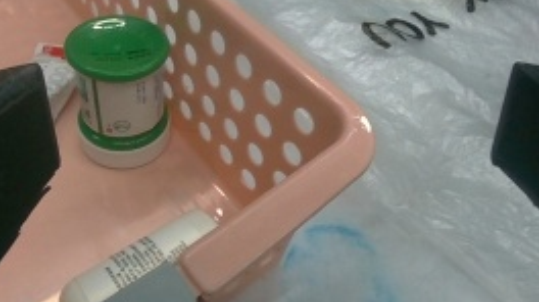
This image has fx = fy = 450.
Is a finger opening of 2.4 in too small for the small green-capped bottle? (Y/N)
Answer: N
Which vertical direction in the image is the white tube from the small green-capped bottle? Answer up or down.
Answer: down
